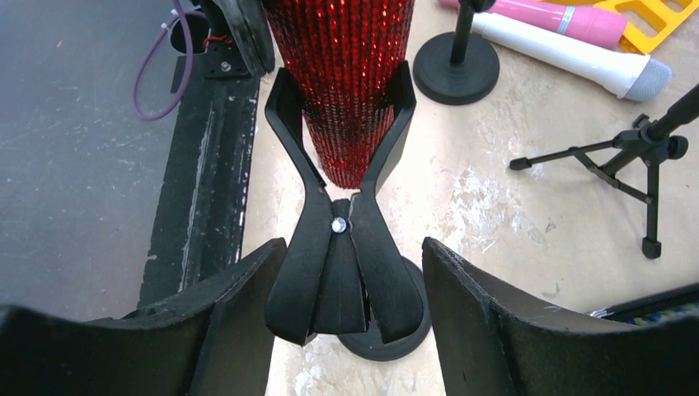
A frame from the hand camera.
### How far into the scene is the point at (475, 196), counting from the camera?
16.0 inches.

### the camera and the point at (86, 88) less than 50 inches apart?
Yes.

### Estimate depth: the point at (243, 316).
3.7 inches.

